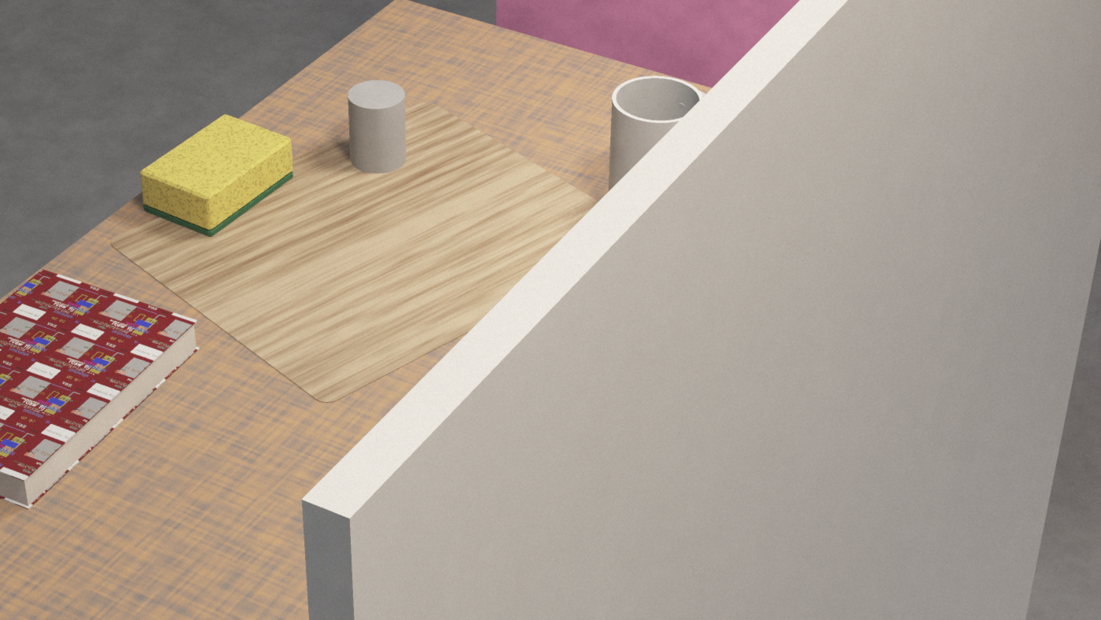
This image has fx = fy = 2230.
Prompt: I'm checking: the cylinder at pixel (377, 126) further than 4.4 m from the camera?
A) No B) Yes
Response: A

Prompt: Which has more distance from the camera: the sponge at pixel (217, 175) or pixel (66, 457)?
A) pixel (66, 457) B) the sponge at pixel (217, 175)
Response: B

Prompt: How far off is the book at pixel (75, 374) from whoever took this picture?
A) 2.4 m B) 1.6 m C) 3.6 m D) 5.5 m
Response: B

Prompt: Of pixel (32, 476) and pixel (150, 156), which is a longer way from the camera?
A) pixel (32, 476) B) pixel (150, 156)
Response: B

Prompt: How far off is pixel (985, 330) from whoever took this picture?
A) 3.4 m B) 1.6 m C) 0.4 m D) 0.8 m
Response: B

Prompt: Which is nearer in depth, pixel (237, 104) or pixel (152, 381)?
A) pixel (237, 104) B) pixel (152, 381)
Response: B

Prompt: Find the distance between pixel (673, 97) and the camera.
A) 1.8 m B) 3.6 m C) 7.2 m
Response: A

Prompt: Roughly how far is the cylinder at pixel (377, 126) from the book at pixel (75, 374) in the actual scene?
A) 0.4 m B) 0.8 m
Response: A

